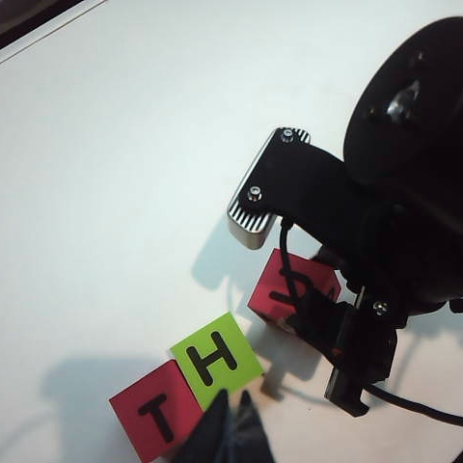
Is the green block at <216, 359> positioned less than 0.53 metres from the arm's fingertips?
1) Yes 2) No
1
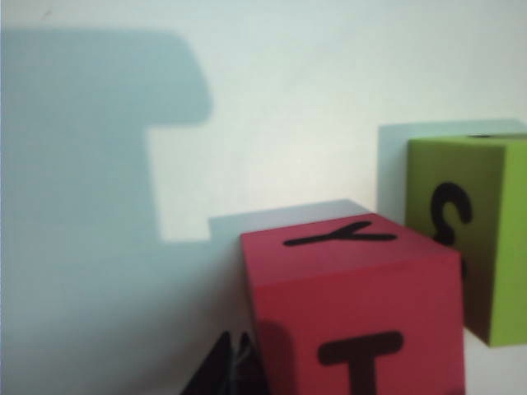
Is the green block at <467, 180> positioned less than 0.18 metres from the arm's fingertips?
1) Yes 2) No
1
